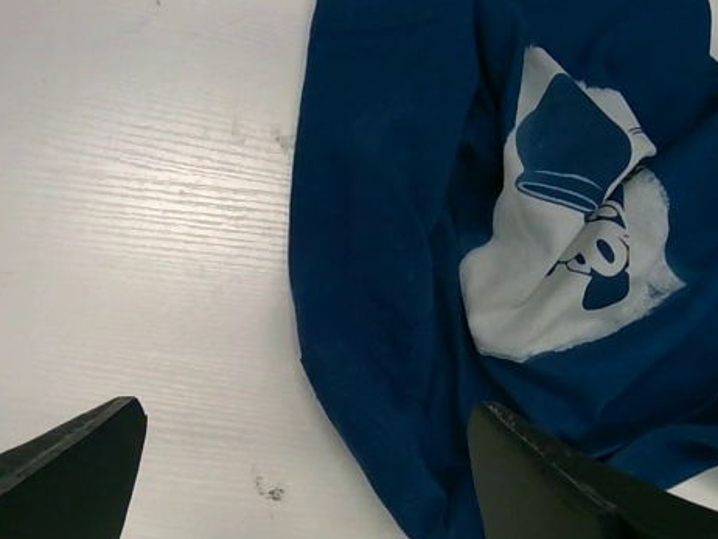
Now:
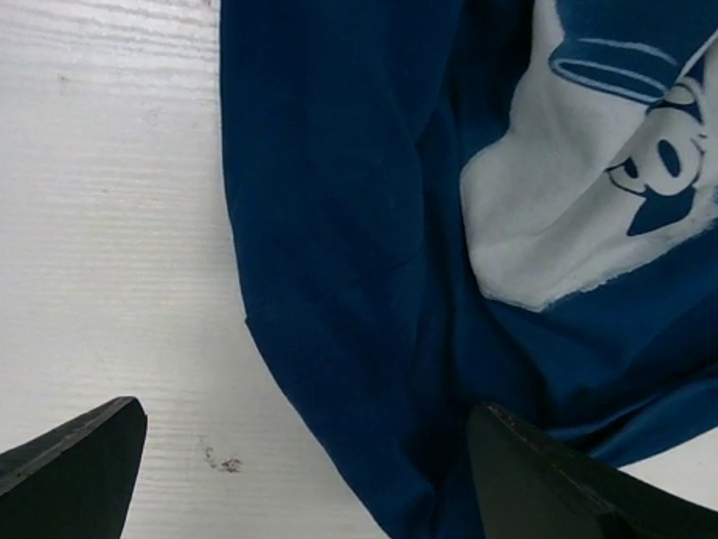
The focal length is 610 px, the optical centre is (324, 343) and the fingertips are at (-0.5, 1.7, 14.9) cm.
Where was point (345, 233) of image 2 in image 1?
[377, 300]
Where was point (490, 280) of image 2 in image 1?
[484, 339]
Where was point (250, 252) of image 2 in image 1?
[307, 307]
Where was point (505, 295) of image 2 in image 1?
[496, 350]
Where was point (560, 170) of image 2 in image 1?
[529, 257]
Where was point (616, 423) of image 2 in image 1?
[598, 458]
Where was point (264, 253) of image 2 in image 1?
[317, 312]
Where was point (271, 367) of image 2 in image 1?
[318, 398]
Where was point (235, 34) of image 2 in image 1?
[303, 169]
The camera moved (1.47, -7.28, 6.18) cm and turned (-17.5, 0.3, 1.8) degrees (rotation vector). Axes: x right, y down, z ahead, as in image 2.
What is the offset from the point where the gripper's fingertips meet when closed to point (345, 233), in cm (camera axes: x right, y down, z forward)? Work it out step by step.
Same point in image 1: (377, 300)
Lens distortion: small
With the camera's turn undone = (377, 300) rotated by (17.5, -0.3, -1.8) degrees = (373, 101)
Shift in y = 101 - 233 = -132 px
Pixels from centre = 101 - 343 = -242 px
Depth = (focal length × move down - pixels from centre × move ahead) / shift = (610 × (-7.28) - (-242) × 6.18) / (-132) = (-4440.8 - (-1495.56)) / (-132) = -2945.24 / (-132) = 22.3 cm
Right of the camera = (x - centre x) × depth / focal length = (345 - 324) × 22.3 / 610 = 0.8 cm
Down from the camera = (y - centre y) × depth / focal length = (233 - 343) × 22.3 / 610 = -4.0 cm
Offset = (right, down, depth) - fingertips = (0.8, -4.0, 22.3) - (-0.5, 1.7, 14.9) = (1.3, -5.7, 7.4) cm
Is that point where the fingertips would close? no
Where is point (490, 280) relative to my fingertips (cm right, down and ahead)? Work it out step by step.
Same point in image 1: (484, 339)
Lens distortion: small
With the camera's turn undone = (484, 339) rotated by (17.5, -0.3, -1.8) degrees = (486, 141)
Shift in y = 141 - 280 = -139 px
Pixels from centre = 141 - 343 = -202 px
Depth = (focal length × move down - pixels from centre × move ahead) / shift = (610 × (-7.28) - (-202) × 6.18) / (-139) = (-4440.8 - (-1248.36)) / (-139) = -3192.44 / (-139) = 23.0 cm
Right of the camera = (x - centre x) × depth / focal length = (490 - 324) × 23.0 / 610 = 6.3 cm
Down from the camera = (y - centre y) × depth / focal length = (280 - 343) × 23.0 / 610 = -2.4 cm
Offset = (right, down, depth) - fingertips = (6.3, -2.4, 23.0) - (-0.5, 1.7, 14.9) = (6.8, -4.1, 8.1) cm
Is that point where the fingertips would close? no
